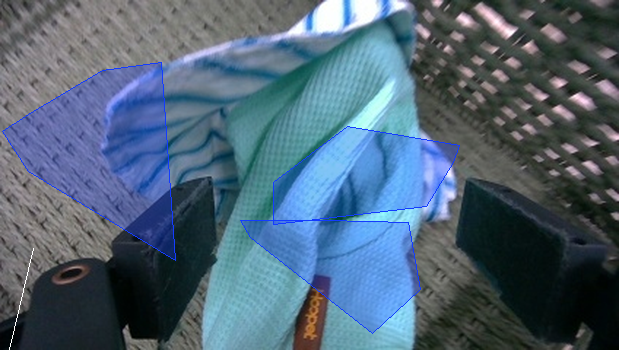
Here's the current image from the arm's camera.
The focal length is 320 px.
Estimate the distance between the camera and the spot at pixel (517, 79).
5.2 inches.
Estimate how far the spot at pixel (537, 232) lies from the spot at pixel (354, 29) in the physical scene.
3.4 inches.
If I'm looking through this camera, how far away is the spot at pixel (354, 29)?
4.5 inches.
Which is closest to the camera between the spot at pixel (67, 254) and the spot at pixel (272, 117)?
The spot at pixel (272, 117).
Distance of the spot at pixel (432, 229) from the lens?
6.7 inches.
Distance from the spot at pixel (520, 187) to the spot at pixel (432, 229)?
2.1 inches.
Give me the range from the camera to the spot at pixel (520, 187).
6.7 inches.
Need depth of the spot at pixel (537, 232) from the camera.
2.7 inches.
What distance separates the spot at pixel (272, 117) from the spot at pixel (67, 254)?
5.7 inches.
